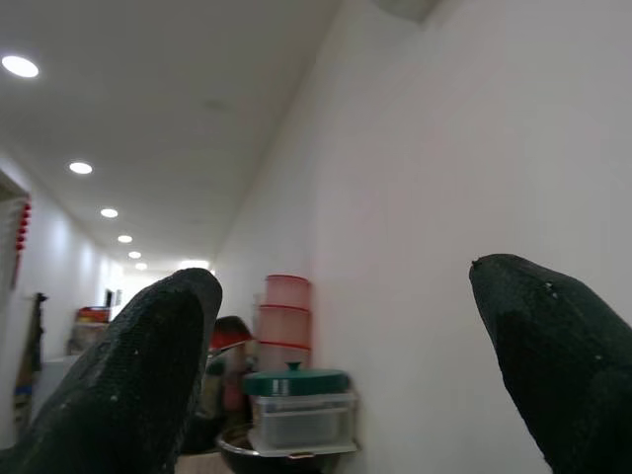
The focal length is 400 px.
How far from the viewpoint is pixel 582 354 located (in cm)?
6.6

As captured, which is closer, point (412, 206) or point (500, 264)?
point (500, 264)

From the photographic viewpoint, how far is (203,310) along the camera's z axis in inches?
3.41

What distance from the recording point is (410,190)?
0.846 m

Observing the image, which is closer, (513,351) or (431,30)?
(513,351)

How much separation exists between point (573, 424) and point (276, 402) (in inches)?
37.92

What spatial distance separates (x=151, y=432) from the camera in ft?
0.208

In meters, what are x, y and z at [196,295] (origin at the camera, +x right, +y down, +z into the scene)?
(-0.026, 0.012, 0.084)

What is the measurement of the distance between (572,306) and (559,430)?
0.070 ft

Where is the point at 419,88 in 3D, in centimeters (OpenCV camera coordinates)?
(20.3, -31.4, 85.4)

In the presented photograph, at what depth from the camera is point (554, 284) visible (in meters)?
0.074

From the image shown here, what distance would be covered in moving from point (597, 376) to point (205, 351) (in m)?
0.074

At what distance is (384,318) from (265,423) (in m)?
0.374

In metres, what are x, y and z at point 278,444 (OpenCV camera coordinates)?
(-0.101, 0.479, 0.929)

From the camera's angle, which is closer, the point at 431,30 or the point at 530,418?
the point at 530,418

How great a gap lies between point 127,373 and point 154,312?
1.3 centimetres

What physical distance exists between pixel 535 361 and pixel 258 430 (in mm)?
1030

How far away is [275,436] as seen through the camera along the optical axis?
0.931 meters

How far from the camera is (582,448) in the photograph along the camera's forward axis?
64 mm

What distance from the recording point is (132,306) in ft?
0.243

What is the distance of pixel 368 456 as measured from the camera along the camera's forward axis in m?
0.892
